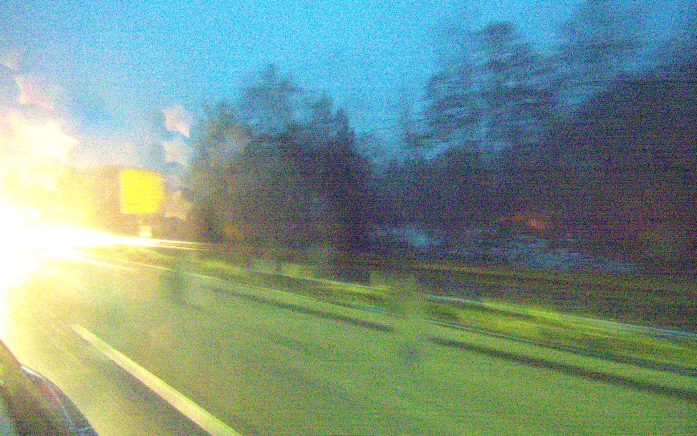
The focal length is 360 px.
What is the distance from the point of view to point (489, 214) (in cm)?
3397

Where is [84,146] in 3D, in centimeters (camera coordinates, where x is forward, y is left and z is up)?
(1606, 1148, 301)

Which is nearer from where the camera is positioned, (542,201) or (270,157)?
(542,201)

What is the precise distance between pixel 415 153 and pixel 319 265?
3279cm

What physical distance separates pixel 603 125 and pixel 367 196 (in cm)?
3791

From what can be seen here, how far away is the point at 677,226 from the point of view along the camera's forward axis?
23.6 meters

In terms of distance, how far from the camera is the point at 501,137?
1181 inches

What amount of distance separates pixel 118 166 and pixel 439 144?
2666cm

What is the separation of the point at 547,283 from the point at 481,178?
30.7 meters

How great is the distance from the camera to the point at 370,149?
77025 millimetres

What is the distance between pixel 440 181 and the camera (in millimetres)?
32238

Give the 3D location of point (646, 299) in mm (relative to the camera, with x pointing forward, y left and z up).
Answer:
(4203, -3520, -928)

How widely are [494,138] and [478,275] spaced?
27.0 meters

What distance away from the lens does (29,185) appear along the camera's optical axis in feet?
108

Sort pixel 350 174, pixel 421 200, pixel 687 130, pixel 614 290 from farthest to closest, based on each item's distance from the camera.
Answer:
pixel 350 174, pixel 421 200, pixel 687 130, pixel 614 290

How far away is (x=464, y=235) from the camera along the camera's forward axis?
3183 centimetres

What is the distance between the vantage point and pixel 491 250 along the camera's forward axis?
3398 cm

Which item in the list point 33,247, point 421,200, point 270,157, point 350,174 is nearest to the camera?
point 33,247

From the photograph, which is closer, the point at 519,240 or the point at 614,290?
the point at 614,290

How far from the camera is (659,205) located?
24992 millimetres

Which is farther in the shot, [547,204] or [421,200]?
[421,200]

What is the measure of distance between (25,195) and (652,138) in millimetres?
47033

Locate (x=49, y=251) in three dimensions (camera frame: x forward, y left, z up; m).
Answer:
(16.14, 13.06, -1.50)
